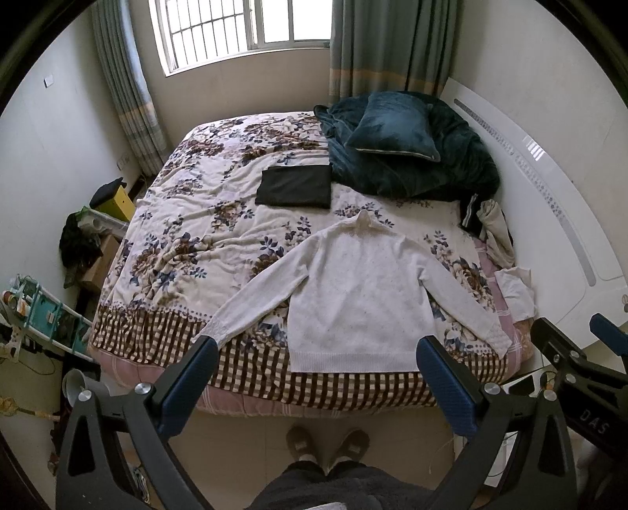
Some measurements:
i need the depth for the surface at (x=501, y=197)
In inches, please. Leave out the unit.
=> 35.0
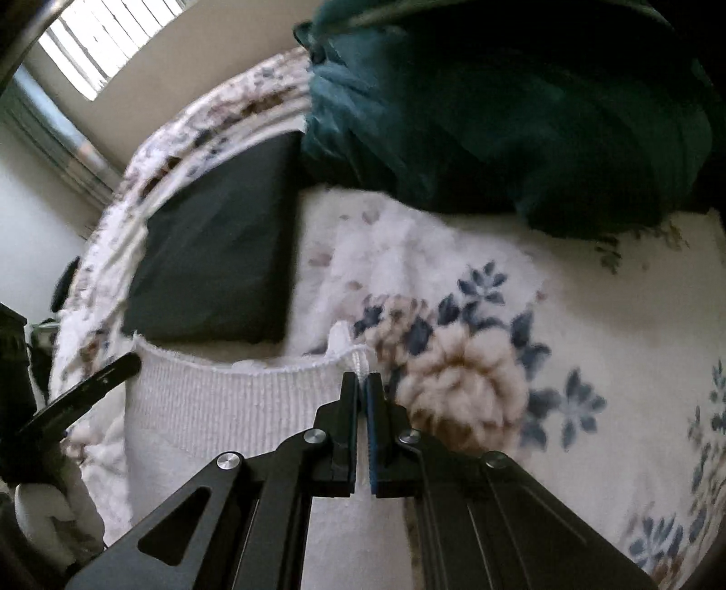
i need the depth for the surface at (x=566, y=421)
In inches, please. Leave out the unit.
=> 6.2
